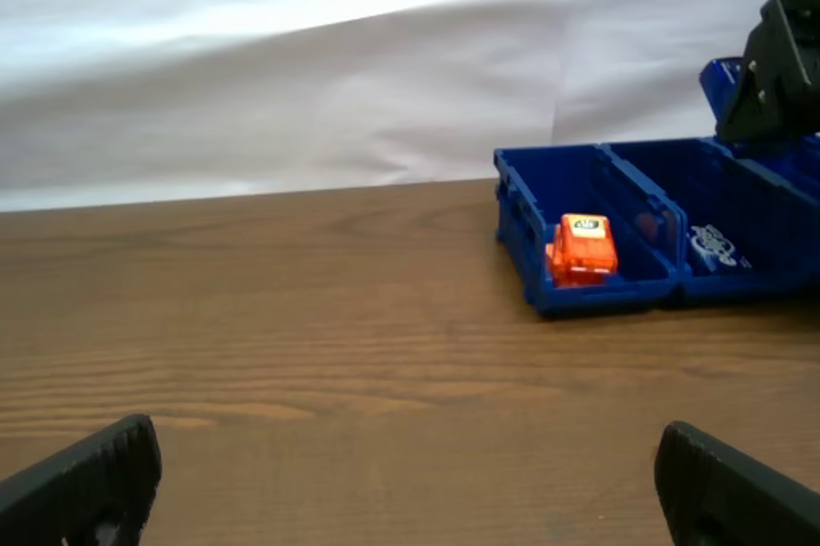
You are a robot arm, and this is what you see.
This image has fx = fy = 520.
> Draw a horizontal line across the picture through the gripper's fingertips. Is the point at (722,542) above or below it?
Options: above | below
below
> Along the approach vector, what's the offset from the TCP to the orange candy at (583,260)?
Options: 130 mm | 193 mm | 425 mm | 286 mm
286 mm
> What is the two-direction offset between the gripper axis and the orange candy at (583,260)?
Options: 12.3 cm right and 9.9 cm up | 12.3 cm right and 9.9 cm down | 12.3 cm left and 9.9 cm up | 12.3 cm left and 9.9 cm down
12.3 cm right and 9.9 cm down
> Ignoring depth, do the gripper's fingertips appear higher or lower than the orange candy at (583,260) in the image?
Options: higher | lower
lower
